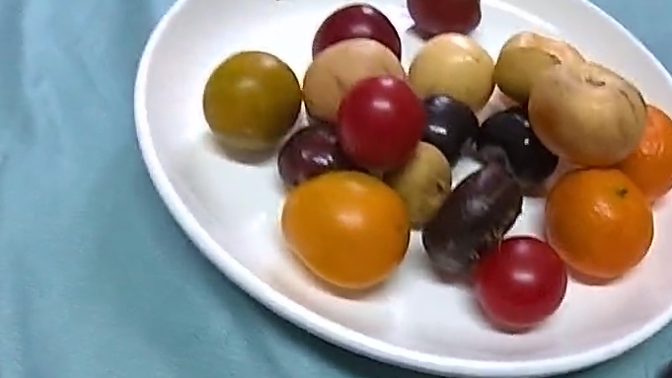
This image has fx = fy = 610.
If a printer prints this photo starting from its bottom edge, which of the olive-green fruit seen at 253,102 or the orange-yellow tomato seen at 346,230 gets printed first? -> the orange-yellow tomato
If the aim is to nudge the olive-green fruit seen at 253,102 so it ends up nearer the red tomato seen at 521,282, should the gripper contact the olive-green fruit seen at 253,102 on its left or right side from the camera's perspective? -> left
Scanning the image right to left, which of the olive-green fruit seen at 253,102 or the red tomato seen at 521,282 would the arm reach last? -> the olive-green fruit
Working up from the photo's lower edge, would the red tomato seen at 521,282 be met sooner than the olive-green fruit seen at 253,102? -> yes
